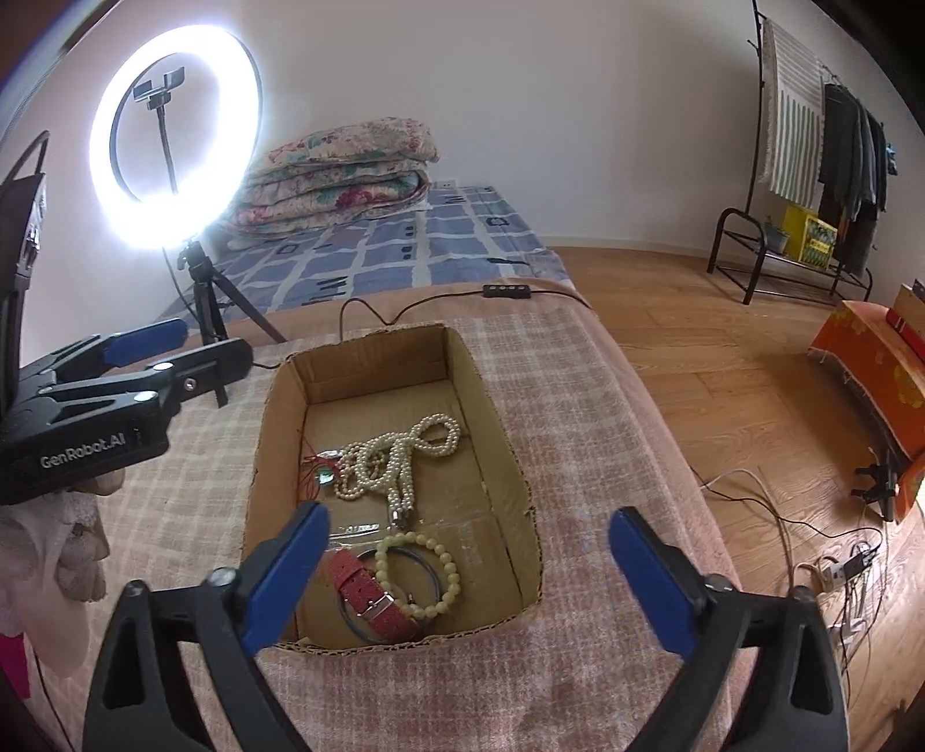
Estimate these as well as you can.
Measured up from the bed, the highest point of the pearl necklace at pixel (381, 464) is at 2.7 cm.
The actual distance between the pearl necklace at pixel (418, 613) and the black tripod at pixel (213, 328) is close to 39.1 cm.
